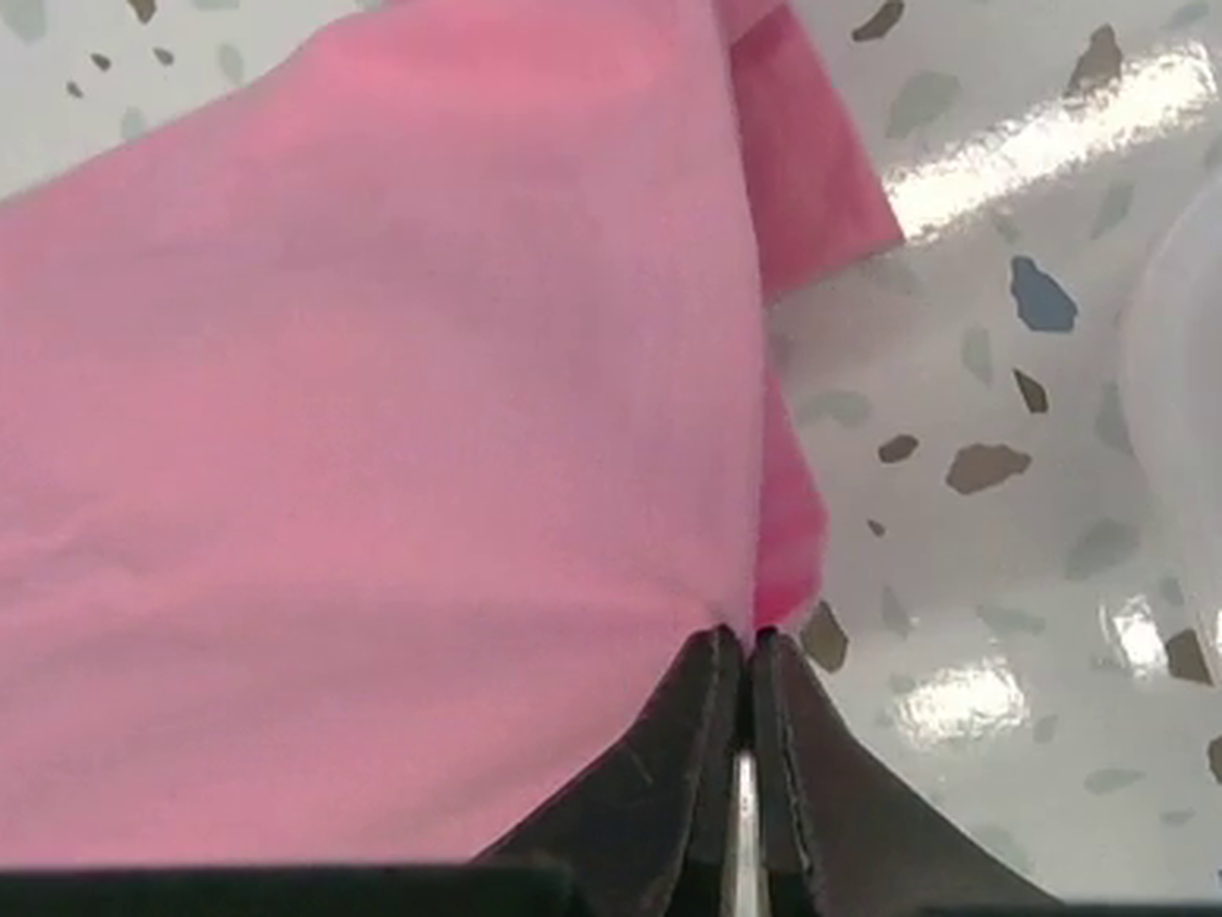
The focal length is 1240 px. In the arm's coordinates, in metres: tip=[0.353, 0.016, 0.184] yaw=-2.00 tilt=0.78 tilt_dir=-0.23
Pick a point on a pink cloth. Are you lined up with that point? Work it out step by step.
Pink cloth: at (272, 490)
Going straight down, the gripper lands at: (884, 506)
Error right in the picture ≈ -0.145 m
Error up in the picture ≈ 0.005 m
Picture right, in the arm's axes = (cos(yaw), sin(yaw)) = (cos(-2.00), sin(-2.00)) = (-0.416, -0.909)
Picture up, in the arm's axes = (-sin(yaw), cos(yaw)) = (0.909, -0.416)
Move = error right · picture right + error up · picture up = -0.145 · (-0.416, -0.909) + 0.005 · (0.909, -0.416) = (0.065, 0.130) m
Goal = tip + move = (0.353, 0.016) + (0.065, 0.130) = (0.418, 0.146) m
Distance to move = √(0.065² + 0.130²) = 0.145 m
Lined up (within 0.02 m)? 0.145 ≥ 0.02, so no
